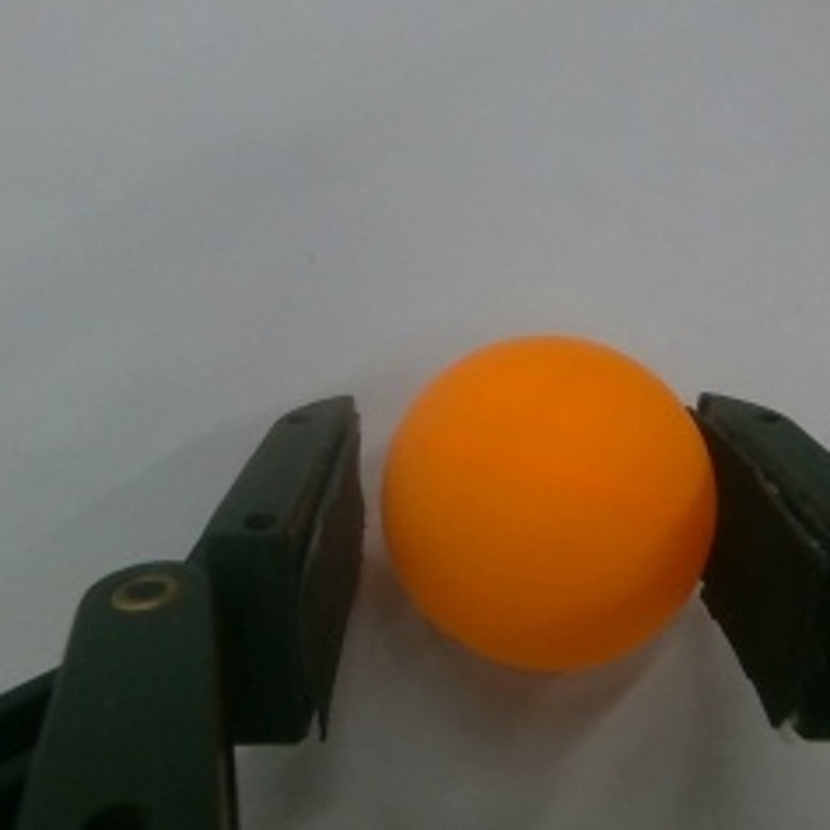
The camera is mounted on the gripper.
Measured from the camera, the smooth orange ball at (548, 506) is 7.0 cm away.
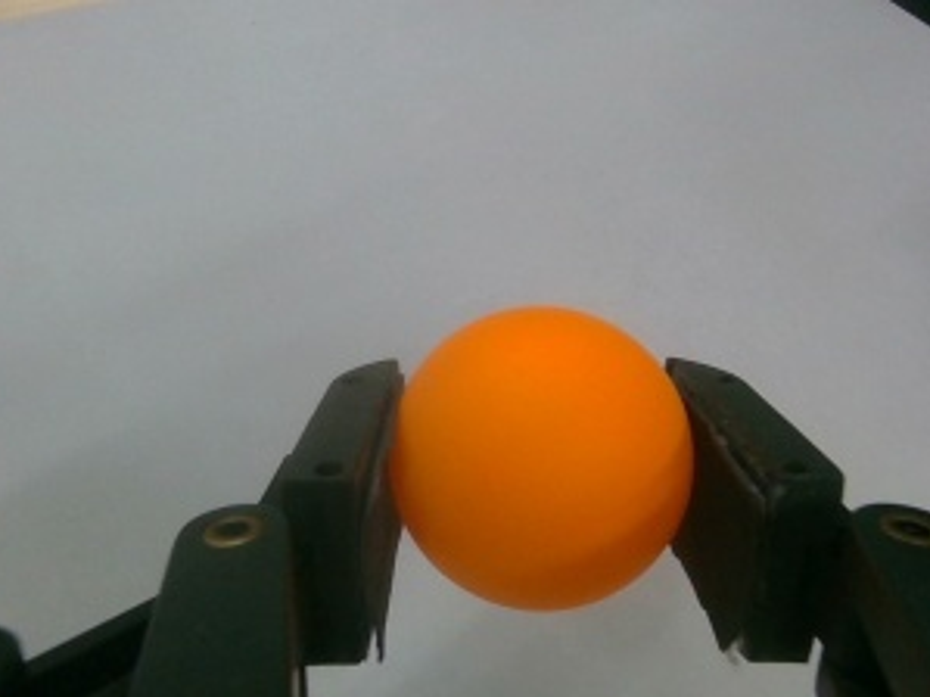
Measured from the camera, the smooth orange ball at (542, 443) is 7.0 cm away.
